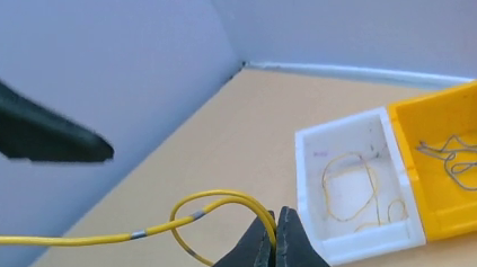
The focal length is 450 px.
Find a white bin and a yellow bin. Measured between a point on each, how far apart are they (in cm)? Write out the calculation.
White bin: at (353, 183), depth ≈ 57.7 cm
Yellow bin: at (470, 166), depth ≈ 52.6 cm
Gap in the image plane ≈ 13.4 cm
Depth gap = 57.7 − 52.6 = 5.1 cm
Total distance = √(gap in the image plane² + depth gap²) = √(13.4² + 5.1²) = 14.3 cm
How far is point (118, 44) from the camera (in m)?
0.772
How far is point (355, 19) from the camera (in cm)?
72.5
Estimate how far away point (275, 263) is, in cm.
9.9
